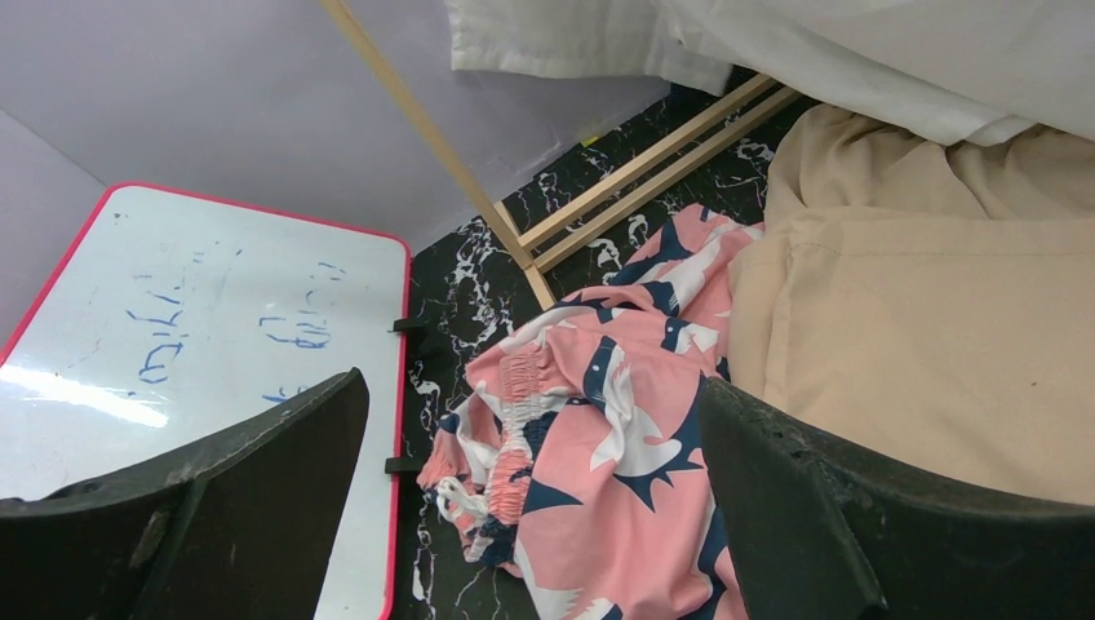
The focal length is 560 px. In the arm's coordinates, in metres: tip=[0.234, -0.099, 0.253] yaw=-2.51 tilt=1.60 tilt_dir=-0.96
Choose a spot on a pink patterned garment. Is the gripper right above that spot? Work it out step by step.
Pink patterned garment: at (564, 472)
Spot straight below the gripper: (711, 575)
Gap right in the picture ≈ -0.073 m
Gap up in the picture ≈ 0.068 m
Picture right, in the arm's axes = (cos(yaw), sin(yaw)) = (cos(-2.51), sin(-2.51)) = (-0.807, -0.590)
Picture up, in the arm's axes = (-sin(yaw), cos(yaw)) = (0.590, -0.807)
Move = gap right · picture right + gap up · picture up = -0.073 · (-0.807, -0.590) + 0.068 · (0.590, -0.807) = (0.099, -0.012) m
New position = tip + move = (0.234, -0.099) + (0.099, -0.012) = (0.333, -0.111) m
Distance to move = √(0.099² + (-0.012)²) = 0.100 m
Lined up (within 0.02 m)? 0.100 ≥ 0.02, so no
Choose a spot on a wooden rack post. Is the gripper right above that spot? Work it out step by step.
Wooden rack post: at (518, 242)
Spot straight below the gripper: (711, 575)
Gap right in the picture ≈ -0.123 m
Gap up in the picture ≈ 0.329 m
Picture right, in the arm's axes = (cos(yaw), sin(yaw)) = (cos(-2.51), sin(-2.51)) = (-0.807, -0.590)
Picture up, in the arm's axes = (-sin(yaw), cos(yaw)) = (0.590, -0.807)
Move = gap right · picture right + gap up · picture up = -0.123 · (-0.807, -0.590) + 0.329 · (0.590, -0.807) = (0.293, -0.193) m
New position = tip + move = (0.234, -0.099) + (0.293, -0.193) = (0.527, -0.292) m
Distance to move = √(0.293² + (-0.193)²) = 0.351 m
Lined up (within 0.02 m)? 0.351 ≥ 0.02, so no
